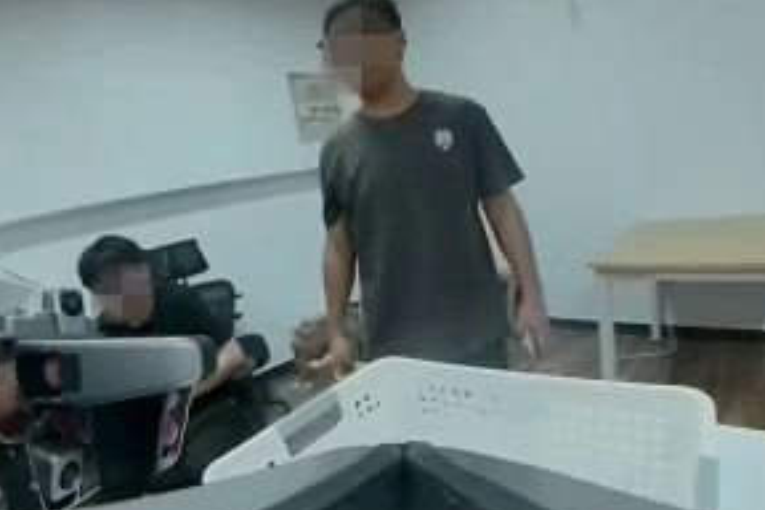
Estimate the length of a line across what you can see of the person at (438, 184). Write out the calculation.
Physical size ≈ 52.3 cm
Opposite edges: (322, 184), (519, 184)
Size in the image = 519 - 322 = 197 px
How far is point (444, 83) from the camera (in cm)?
300.7
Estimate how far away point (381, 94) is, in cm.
95.7
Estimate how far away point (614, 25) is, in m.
2.050
